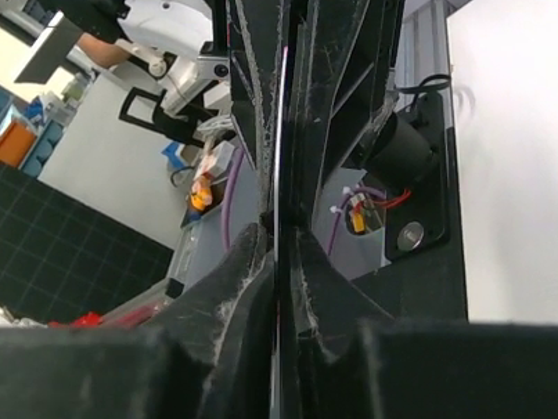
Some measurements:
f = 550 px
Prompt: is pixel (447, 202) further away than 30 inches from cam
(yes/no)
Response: no

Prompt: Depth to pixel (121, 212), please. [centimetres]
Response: 252.6 centimetres

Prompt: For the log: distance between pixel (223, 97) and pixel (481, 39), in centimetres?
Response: 57.7 centimetres

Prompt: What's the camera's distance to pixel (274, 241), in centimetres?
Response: 12.3 centimetres

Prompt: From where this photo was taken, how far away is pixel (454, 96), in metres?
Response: 0.561 metres

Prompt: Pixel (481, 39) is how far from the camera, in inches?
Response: 22.7 inches

